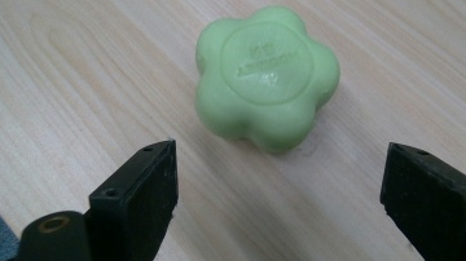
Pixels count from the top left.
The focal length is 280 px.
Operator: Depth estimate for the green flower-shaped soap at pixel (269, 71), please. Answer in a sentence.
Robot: The green flower-shaped soap at pixel (269, 71) lies at roughly 11.4 cm from the camera.
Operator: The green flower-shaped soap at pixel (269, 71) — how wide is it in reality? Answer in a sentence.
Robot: Side to side, the width of the green flower-shaped soap at pixel (269, 71) is about 5.9 cm.
